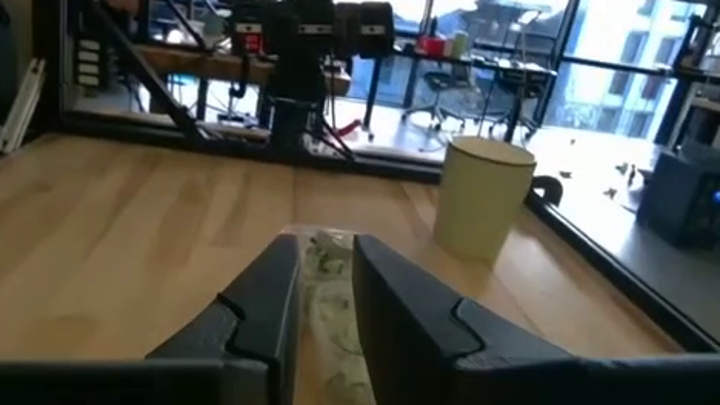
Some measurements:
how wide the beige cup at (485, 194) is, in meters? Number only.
0.085
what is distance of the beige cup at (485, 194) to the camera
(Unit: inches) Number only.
20.5
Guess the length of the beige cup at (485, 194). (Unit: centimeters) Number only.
13.3
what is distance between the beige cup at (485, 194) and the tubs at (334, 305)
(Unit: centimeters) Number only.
26.3
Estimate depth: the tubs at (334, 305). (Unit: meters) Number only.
0.334
